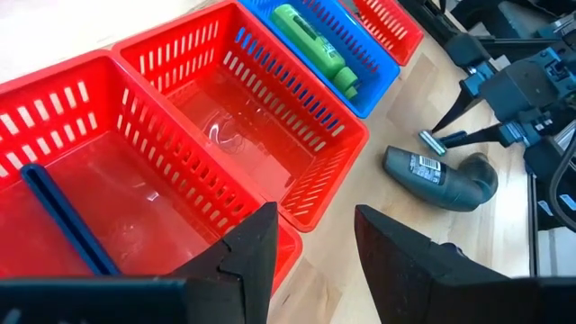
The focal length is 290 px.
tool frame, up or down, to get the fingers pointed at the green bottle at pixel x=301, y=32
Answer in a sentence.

In the end effector's frame, the vertical direction toward the green bottle at pixel x=301, y=32 is up.

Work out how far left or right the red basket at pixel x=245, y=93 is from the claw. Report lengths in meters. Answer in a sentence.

The side offset from the fingertips to the red basket at pixel x=245, y=93 works out to 0.051 m to the left.

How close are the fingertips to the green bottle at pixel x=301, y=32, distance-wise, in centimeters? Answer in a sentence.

The gap from the gripper tips to the green bottle at pixel x=301, y=32 is around 20.6 cm.

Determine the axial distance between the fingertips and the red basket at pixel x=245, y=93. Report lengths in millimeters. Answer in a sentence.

The forward distance from the fingertips along the tool axis to the red basket at pixel x=245, y=93 is 171 mm.

